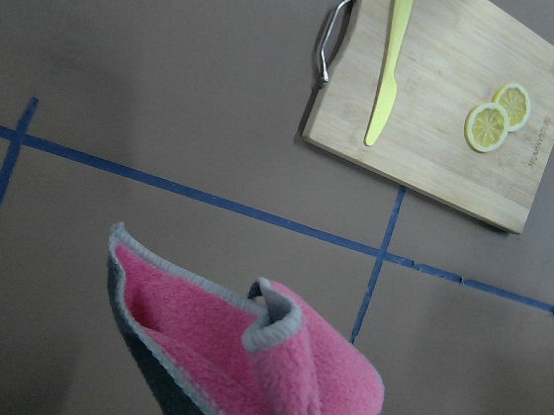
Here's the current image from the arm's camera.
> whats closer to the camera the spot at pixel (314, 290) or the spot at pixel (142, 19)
The spot at pixel (142, 19)
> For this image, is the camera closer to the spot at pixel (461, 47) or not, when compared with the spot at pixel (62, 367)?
No
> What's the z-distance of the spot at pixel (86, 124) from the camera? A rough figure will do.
41cm
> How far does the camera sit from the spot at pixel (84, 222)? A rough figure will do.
42cm
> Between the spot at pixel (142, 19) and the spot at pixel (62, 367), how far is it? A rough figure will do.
33cm
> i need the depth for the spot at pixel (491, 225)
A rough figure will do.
60cm
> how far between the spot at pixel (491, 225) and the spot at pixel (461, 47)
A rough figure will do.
23cm
